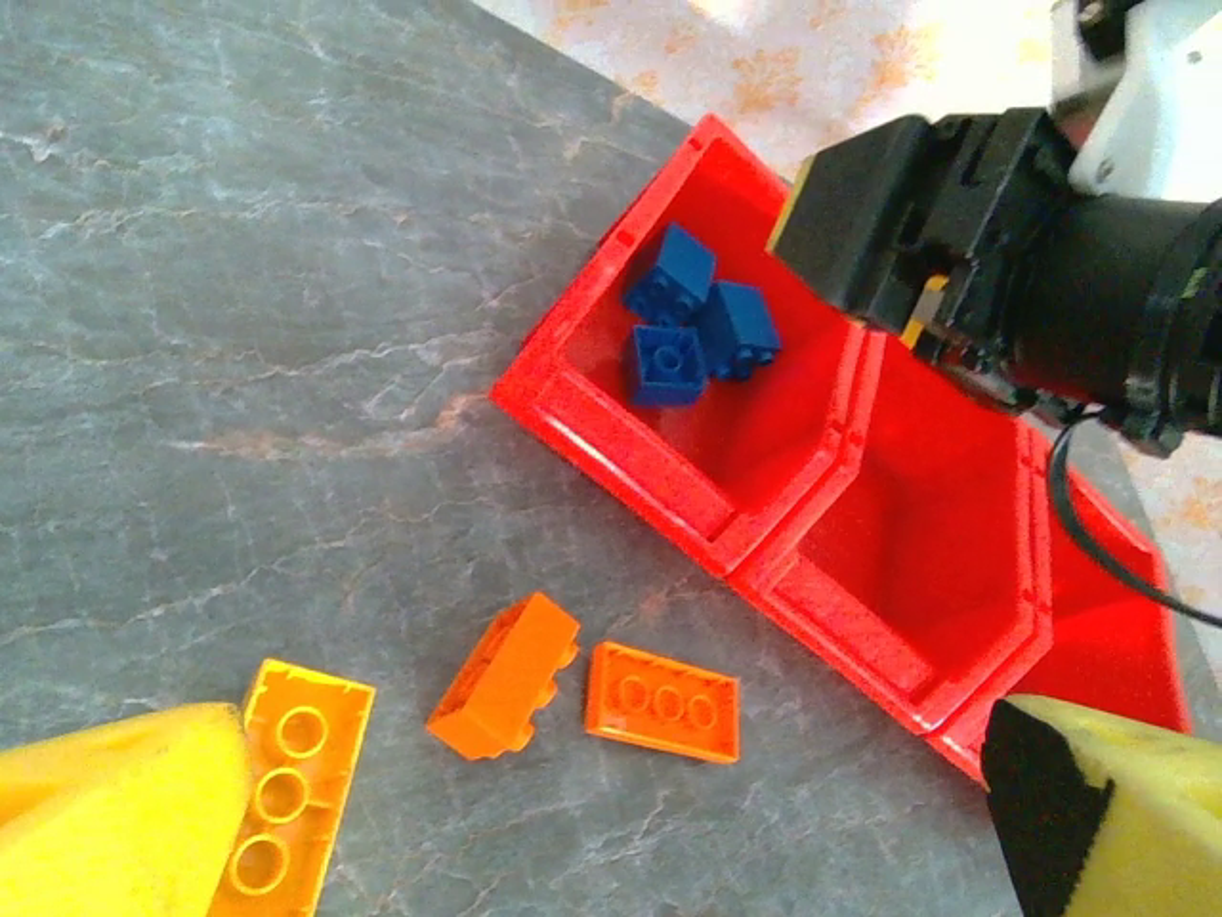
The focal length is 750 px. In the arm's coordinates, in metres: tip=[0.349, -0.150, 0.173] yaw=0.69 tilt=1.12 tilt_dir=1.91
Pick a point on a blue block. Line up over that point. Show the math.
Blue block: pixel (673, 291)
Where the gripper would land: (303, 829)
Gap right in the picture ≈ 0.122 m
Gap up in the picture ≈ 0.243 m
Picture right, in the arm's axes = (cos(yaw), sin(yaw)) = (cos(0.69), sin(0.69)) = (0.771, 0.637)
Picture up, in the arm's axes = (-sin(yaw), cos(yaw)) = (-0.637, 0.771)
Move = gap right × picture right + gap up × picture up = 0.122 × (0.771, 0.637) + 0.243 × (-0.637, 0.771) = (-0.061, 0.265) m
Target = tip + move = (0.349, -0.150) + (-0.061, 0.265) = (0.288, 0.115) m
Distance to move = √((-0.061)² + 0.265²) = 0.272 m
Lined up already (within 0.02 m)? 0.272 ≥ 0.02, so no
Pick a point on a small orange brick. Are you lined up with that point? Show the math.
Small orange brick: pixel (655, 702)
Where the gripper would land: (303, 829)
Gap right in the picture ≈ 0.119 m
Gap up in the picture ≈ 0.051 m
Picture right, in the arm's axes = (cos(yaw), sin(yaw)) = (cos(0.69), sin(0.69)) = (0.771, 0.637)
Picture up, in the arm's axes = (-sin(yaw), cos(yaw)) = (-0.637, 0.771)
Move = gap right × picture right + gap up × picture up = 0.119 × (0.771, 0.637) + 0.051 × (-0.637, 0.771) = (0.059, 0.115) m
Target = tip + move = (0.349, -0.150) + (0.059, 0.115) = (0.408, -0.035) m
Distance to move = √(0.059² + 0.115²) = 0.129 m
Lined up (within 0.02 m)? 0.129 ≥ 0.02, so no
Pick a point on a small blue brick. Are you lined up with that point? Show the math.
Small blue brick: pixel (739, 339)
Where the gripper would land: (303, 829)
Gap right in the picture ≈ 0.159 m
Gap up in the picture ≈ 0.225 m
Picture right, in the arm's axes = (cos(yaw), sin(yaw)) = (cos(0.69), sin(0.69)) = (0.771, 0.637)
Picture up, in the arm's axes = (-sin(yaw), cos(yaw)) = (-0.637, 0.771)
Move = gap right × picture right + gap up × picture up = 0.159 × (0.771, 0.637) + 0.225 × (-0.637, 0.771) = (-0.021, 0.275) m
Target = tip + move = (0.349, -0.150) + (-0.021, 0.275) = (0.328, 0.125) m
Distance to move = √((-0.021)² + 0.275²) = 0.276 m
Lined up (within 0.02 m)? 0.276 ≥ 0.02, so no
